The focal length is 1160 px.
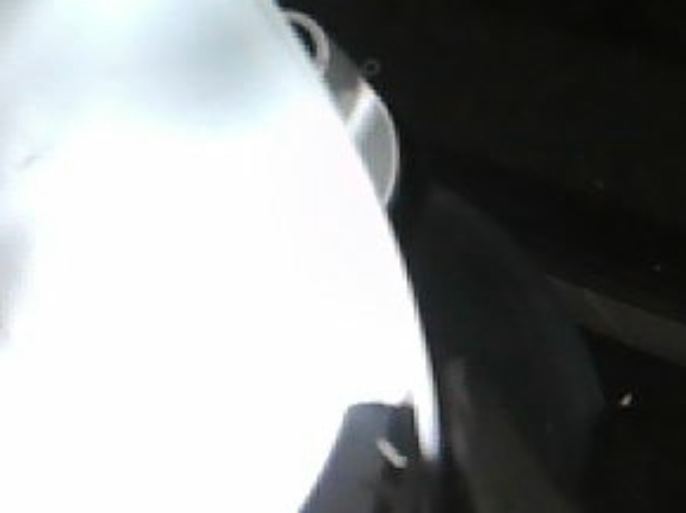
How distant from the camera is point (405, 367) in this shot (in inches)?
4.98

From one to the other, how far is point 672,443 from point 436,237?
0.055 metres

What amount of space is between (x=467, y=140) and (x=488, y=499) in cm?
13.3

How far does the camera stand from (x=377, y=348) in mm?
140

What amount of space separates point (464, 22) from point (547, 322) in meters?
0.060

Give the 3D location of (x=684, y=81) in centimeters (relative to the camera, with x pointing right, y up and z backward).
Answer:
(6.2, 3.2, -20.8)

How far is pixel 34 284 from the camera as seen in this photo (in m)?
0.156

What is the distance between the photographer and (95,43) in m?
0.150

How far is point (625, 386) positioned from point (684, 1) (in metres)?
0.072

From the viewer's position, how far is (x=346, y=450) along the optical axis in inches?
4.01

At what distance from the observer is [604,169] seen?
0.688ft

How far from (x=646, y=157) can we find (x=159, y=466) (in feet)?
0.350

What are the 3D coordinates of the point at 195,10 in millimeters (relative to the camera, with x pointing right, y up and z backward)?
(-18, 31, -145)

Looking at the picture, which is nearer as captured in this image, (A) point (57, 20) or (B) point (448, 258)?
(A) point (57, 20)

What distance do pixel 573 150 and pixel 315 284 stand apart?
0.286 ft

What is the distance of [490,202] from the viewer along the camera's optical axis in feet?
0.705

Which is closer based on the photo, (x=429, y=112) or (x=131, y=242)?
(x=131, y=242)

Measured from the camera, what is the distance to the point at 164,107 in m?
0.148

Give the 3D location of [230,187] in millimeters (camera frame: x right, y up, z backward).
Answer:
(-14, 9, -145)

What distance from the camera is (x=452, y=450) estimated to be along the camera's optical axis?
0.332 feet

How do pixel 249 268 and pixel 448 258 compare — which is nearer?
pixel 249 268
